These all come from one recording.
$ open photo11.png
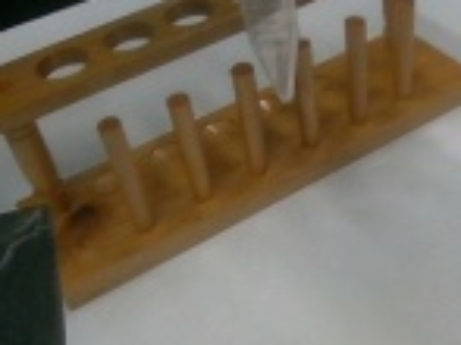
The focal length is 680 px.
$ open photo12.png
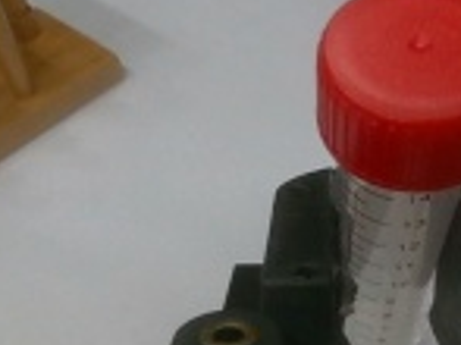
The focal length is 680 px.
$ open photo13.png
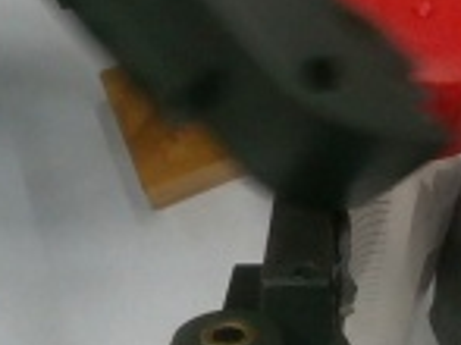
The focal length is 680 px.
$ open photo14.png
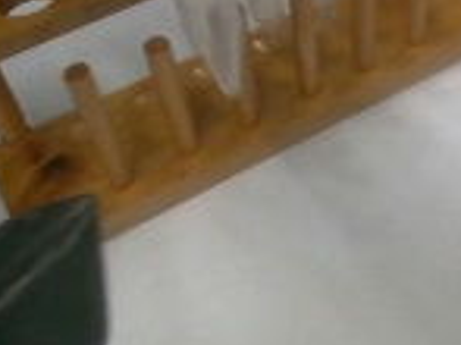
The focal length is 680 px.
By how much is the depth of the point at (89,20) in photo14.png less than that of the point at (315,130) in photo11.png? 7.6 cm.
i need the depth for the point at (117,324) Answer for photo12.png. Approx. 25.1 cm.
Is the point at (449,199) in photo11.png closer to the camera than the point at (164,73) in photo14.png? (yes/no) No.
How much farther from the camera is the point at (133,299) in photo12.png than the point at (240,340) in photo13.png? 18.4 cm.
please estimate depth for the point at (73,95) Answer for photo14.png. Approx. 24.8 cm.
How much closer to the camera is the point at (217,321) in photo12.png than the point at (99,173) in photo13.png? 20.7 cm.
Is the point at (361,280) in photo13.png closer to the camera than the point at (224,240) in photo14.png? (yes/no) Yes.
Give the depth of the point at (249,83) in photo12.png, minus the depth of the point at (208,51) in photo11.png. -11.5 cm.
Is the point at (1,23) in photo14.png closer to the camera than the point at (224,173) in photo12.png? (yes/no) Yes.
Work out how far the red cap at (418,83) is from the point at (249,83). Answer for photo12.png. Approx. 28.4 cm.
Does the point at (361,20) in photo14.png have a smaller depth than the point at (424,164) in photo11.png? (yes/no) Yes.
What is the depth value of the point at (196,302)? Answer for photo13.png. Approx. 23.9 cm.
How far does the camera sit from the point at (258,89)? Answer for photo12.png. Approx. 33.0 cm.
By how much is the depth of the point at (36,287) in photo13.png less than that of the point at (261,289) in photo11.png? 4.4 cm.
